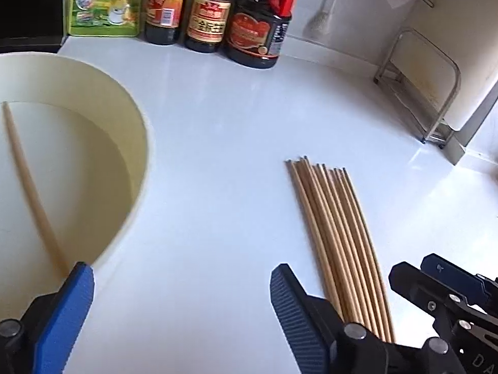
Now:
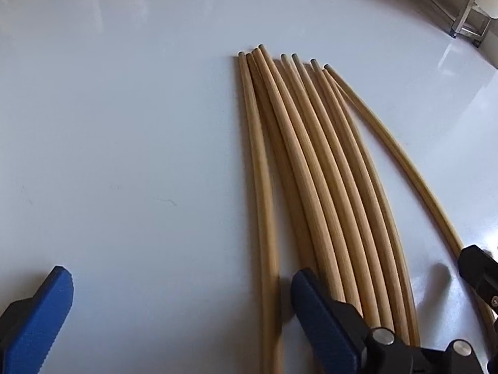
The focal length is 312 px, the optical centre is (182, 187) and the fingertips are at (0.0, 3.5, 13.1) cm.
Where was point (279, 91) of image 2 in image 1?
[318, 189]
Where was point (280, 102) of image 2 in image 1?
[319, 196]
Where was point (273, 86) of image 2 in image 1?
[315, 186]
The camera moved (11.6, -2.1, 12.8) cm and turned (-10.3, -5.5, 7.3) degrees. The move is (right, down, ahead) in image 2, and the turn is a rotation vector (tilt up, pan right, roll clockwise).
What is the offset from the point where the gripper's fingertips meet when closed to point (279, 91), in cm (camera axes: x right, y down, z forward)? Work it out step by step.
Same point in image 1: (318, 189)
Lens distortion: too large to triangulate
Depth by eye: about 16.6 cm
Right of the camera: about 5.5 cm
Down from the camera: about -5.4 cm
Offset = (right, down, depth) - fingertips = (5.5, -5.4, 16.6) - (0.0, 3.5, 13.1) = (5.5, -8.9, 3.5) cm
Would closing now pinch that exact spot? no
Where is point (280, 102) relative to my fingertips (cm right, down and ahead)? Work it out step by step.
Same point in image 1: (319, 196)
Lens distortion: too large to triangulate
Depth by eye: about 16.1 cm
Right of the camera: about 5.4 cm
Down from the camera: about -4.7 cm
Offset = (right, down, depth) - fingertips = (5.4, -4.7, 16.1) - (0.0, 3.5, 13.1) = (5.4, -8.2, 3.0) cm
Would closing now pinch that exact spot? no
